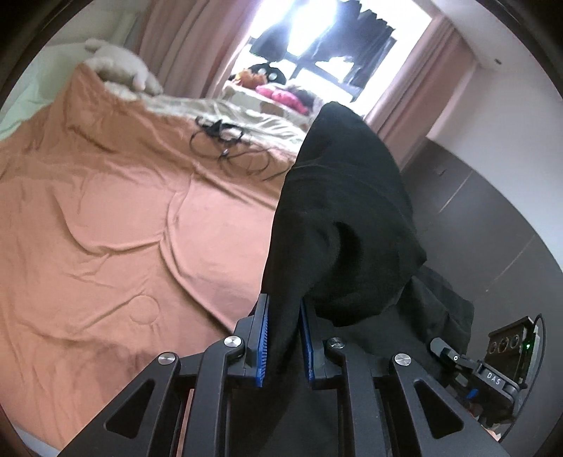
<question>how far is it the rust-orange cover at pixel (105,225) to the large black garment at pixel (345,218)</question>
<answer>17 in</answer>
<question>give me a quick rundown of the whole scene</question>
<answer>It's a bedroom seen through a wide-angle lens, with a bed on the left and a grey panelled surface on the right. Black fabric is held up in front by the gripper. Soft toys and a dark cable sit toward the far end of the bed, and dark clothes hang by the window.</answer>
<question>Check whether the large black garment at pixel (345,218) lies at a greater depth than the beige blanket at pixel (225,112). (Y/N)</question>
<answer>N</answer>
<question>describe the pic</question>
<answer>A gripper holds up a piece of black cloth beside a bed with a peach-coloured cover, with a bright window behind it.</answer>
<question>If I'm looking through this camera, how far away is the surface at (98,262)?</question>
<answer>11 in</answer>
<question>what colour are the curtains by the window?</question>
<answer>The curtains are a dusty pink.</answer>
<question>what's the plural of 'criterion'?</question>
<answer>criteria</answer>
